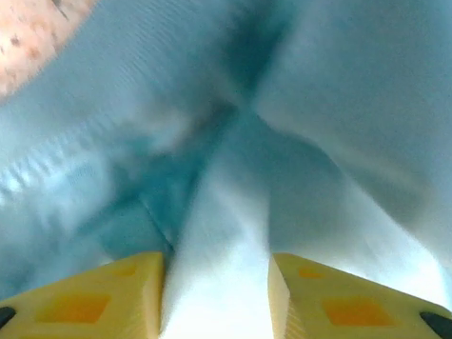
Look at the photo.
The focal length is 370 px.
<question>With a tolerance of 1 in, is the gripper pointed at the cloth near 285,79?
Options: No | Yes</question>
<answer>No</answer>
